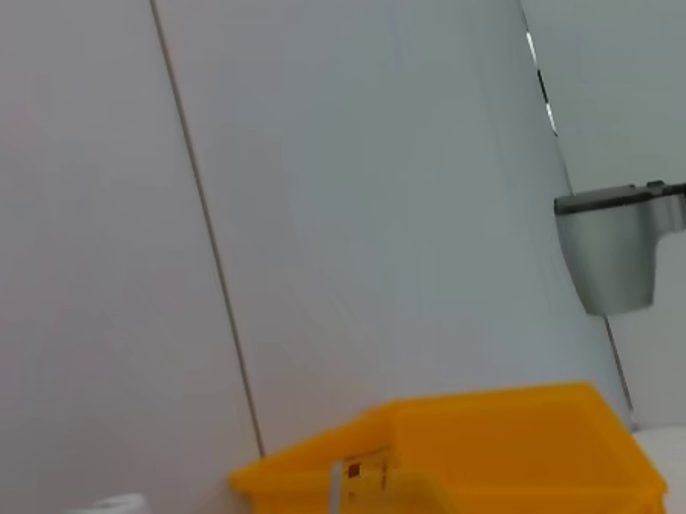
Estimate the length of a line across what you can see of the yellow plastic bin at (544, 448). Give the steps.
True size ≈ 22.5 cm
Edges: (288, 448), (639, 448)
Size in pixels = 639 − 288 = 351 px
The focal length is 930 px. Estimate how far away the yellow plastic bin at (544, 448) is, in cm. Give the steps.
Depth = focal length × true size ÷ size in pixels = 930 × 22.5 ÷ 351 = 59.6 cm
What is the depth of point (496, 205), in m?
0.828
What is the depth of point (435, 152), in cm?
78.6
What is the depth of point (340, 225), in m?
0.691
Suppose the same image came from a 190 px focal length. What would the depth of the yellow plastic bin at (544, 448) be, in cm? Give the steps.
Depth = focal length × true size ÷ size in pixels = 190 × 22.5 ÷ 351 = 12.2 cm
